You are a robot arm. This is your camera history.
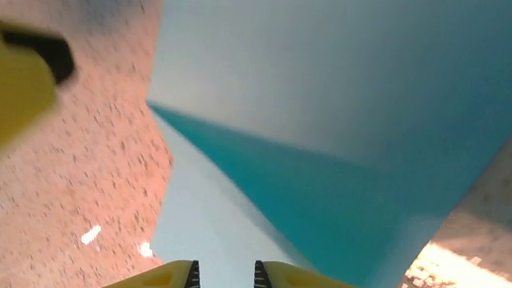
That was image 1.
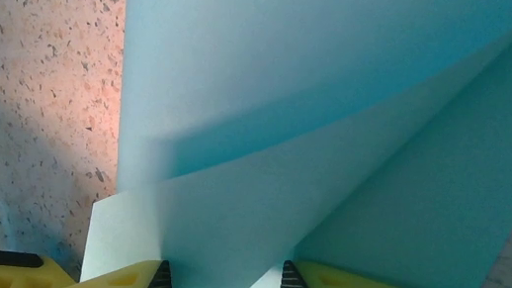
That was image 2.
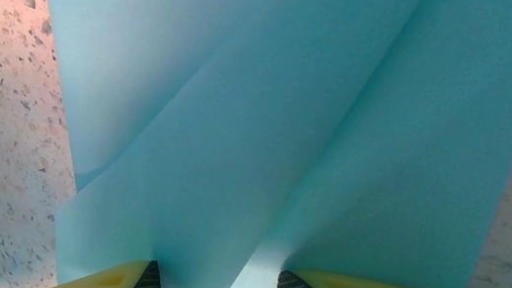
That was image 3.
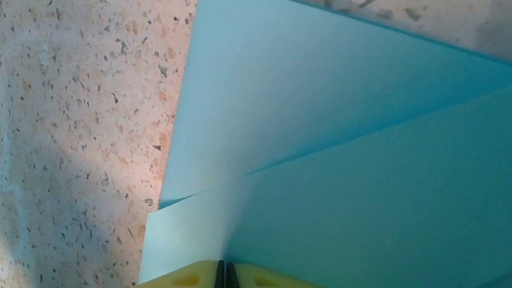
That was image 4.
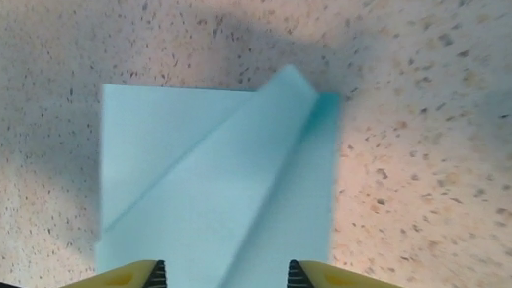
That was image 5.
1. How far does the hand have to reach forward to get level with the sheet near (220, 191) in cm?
About 8.9 centimeters.
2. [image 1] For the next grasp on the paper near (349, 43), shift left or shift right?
Right.
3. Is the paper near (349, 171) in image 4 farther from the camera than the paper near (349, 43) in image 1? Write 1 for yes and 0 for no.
0
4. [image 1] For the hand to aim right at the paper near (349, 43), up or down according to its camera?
Up.
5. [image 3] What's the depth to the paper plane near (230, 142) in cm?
About 8.0 centimeters.
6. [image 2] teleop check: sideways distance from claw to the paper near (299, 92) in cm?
1.4 centimeters right.
